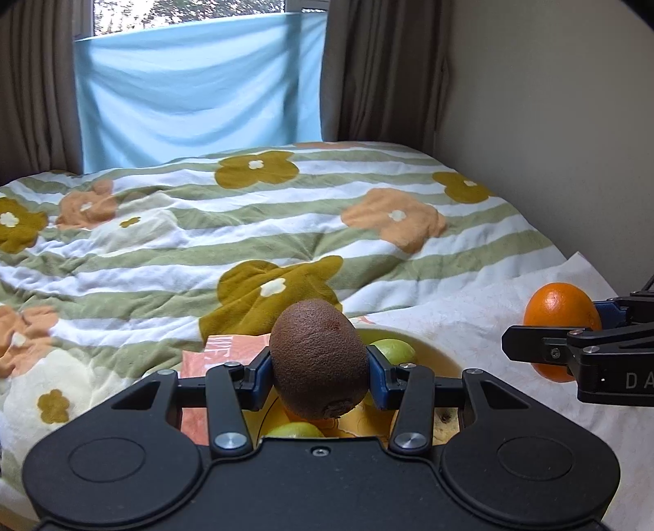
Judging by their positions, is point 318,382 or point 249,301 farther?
point 249,301

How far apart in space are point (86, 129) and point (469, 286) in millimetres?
1603

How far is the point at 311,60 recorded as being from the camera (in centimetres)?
113.8

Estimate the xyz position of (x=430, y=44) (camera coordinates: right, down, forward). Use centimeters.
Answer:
(51.3, -111.7, 101.9)

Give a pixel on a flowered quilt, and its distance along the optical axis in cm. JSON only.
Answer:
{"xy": [245, 229], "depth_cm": 72.2}

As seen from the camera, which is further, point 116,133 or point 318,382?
point 116,133

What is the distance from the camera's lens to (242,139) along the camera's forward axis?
4.227 feet

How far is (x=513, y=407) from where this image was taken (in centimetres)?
7.6

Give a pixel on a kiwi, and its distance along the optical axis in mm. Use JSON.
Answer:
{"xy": [319, 360], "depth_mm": 124}

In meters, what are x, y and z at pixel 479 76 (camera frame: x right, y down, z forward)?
(0.674, -0.883, 0.936)

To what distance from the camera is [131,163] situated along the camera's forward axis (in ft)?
3.753

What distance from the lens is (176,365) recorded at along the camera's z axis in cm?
44.9

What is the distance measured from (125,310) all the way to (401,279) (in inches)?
23.10

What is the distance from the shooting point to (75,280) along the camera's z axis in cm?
57.3

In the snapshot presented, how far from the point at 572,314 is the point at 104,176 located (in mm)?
1238

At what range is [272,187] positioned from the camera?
85.3 cm

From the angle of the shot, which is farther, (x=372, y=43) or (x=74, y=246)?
(x=372, y=43)

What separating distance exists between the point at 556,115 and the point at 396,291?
89.8 cm

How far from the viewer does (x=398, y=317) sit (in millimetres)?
328
